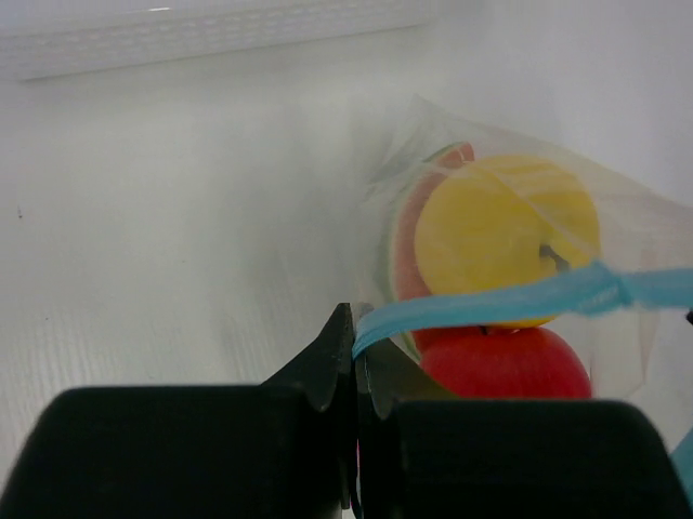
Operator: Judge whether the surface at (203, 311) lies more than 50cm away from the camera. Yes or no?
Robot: no
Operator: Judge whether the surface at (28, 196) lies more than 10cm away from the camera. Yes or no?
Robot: yes
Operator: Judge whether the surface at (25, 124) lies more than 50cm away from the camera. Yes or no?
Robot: no
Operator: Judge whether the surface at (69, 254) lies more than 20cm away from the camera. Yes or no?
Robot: yes
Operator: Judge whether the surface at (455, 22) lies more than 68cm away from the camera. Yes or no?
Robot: no
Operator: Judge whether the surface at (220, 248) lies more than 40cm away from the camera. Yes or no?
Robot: no
